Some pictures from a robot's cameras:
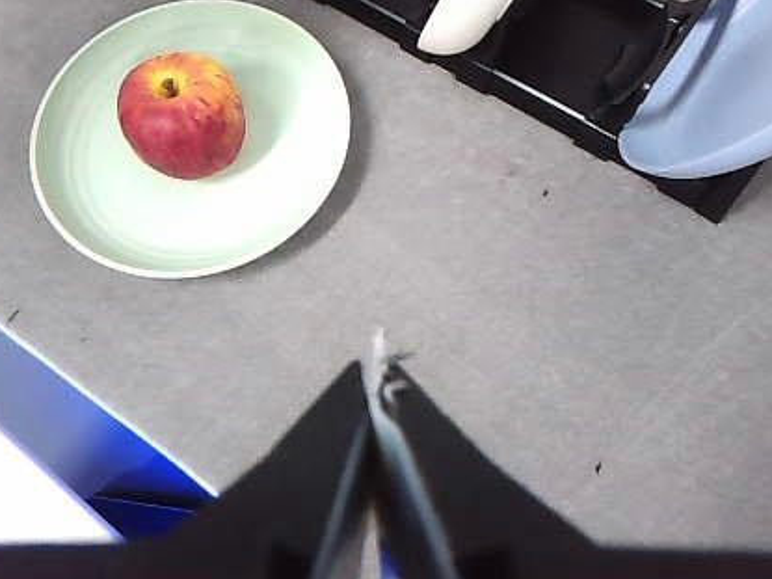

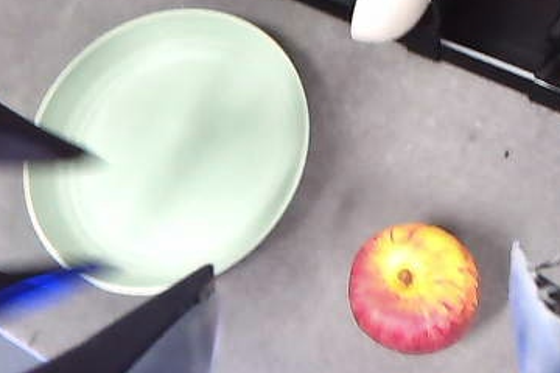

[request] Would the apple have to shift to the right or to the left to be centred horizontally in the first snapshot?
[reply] Right.
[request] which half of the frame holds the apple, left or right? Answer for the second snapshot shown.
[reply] Right.
